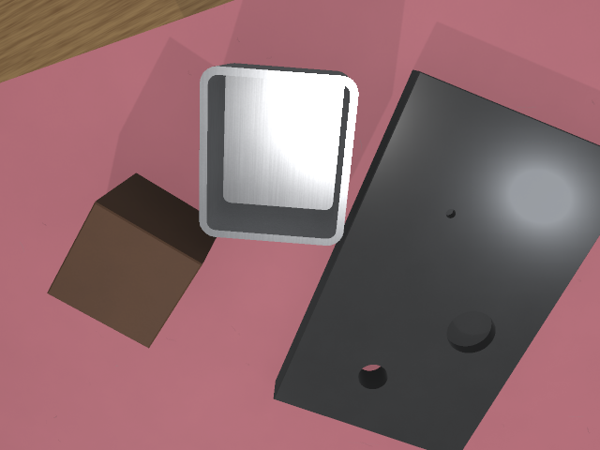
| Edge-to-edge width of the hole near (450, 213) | 5 mm |
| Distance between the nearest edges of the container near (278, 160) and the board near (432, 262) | 7 mm |
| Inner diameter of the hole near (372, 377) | 16 mm |
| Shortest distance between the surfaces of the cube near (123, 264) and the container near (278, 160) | 10 mm |
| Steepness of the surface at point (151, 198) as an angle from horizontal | 90° |
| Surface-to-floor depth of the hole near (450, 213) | 5 mm |
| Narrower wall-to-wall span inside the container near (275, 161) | 57 mm |
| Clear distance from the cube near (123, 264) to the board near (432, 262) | 60 mm |
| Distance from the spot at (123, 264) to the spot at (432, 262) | 147 mm |
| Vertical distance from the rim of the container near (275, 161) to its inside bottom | 41 mm |
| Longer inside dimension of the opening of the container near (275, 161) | 65 mm |
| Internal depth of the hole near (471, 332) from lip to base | 6 mm |
